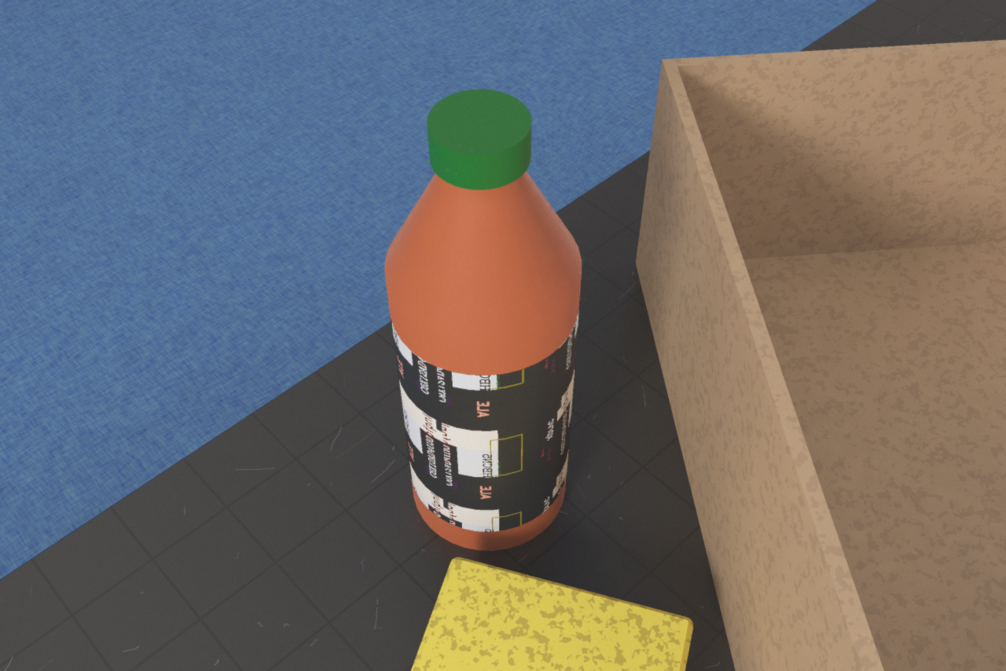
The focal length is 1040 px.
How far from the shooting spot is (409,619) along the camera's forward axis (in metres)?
0.40

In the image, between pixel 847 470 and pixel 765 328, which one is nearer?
pixel 765 328

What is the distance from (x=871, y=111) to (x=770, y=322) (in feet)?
0.35

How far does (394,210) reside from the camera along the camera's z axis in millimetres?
1528

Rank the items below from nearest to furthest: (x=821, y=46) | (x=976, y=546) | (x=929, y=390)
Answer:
1. (x=976, y=546)
2. (x=929, y=390)
3. (x=821, y=46)

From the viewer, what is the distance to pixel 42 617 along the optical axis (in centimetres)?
39.9

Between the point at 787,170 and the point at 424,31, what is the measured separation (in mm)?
1459

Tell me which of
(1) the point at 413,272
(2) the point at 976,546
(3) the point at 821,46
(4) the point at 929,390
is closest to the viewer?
(1) the point at 413,272

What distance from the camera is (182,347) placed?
1.36m

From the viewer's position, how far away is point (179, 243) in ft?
4.87

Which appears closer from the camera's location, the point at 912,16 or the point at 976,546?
the point at 976,546

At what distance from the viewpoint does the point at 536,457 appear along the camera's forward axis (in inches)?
14.86

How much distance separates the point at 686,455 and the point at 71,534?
25.6cm

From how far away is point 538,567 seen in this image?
16.23 inches

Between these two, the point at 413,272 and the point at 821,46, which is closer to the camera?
the point at 413,272

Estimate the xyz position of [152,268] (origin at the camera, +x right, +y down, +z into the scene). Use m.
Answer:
(-0.490, -0.094, 1.452)

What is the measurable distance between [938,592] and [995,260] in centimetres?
19.7

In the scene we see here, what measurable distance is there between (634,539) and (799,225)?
18.5 centimetres

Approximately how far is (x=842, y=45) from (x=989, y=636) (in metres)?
0.39

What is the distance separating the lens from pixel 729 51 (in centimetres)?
179.0

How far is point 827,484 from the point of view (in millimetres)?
434

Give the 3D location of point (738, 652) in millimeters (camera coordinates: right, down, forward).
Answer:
(86, 116, 378)

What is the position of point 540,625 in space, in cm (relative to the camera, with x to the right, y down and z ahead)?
(1.3, 10.3, 36.8)
